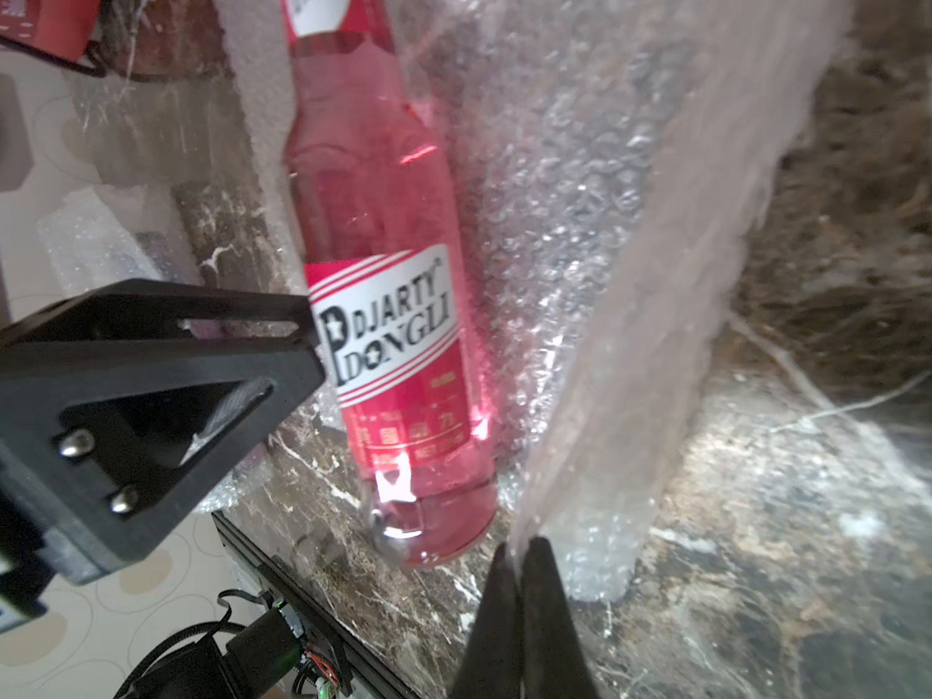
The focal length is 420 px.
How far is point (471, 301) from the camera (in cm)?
16.9
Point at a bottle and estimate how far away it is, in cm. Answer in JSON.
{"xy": [366, 159], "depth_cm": 12.2}
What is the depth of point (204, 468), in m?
0.135
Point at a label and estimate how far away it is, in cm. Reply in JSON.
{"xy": [382, 301], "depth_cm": 12.8}
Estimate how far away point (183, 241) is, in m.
0.354
